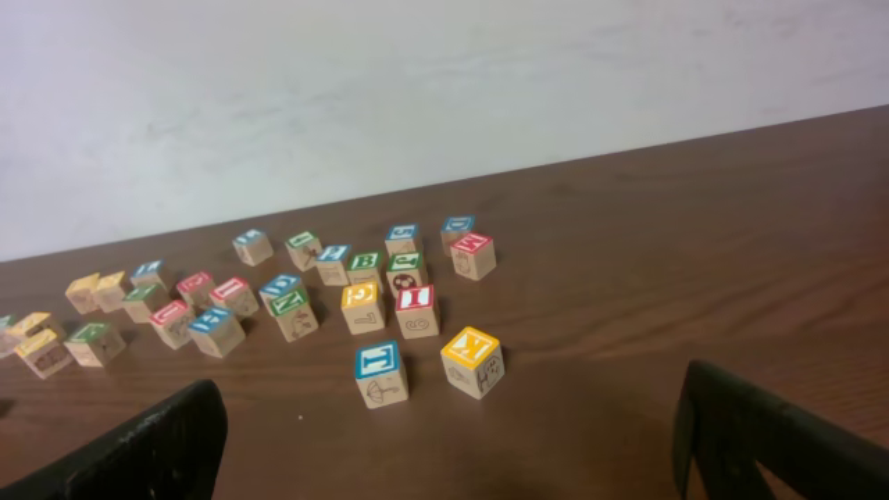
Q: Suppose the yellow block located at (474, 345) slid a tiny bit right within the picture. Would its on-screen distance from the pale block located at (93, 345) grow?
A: yes
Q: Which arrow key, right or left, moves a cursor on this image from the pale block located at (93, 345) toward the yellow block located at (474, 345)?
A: right
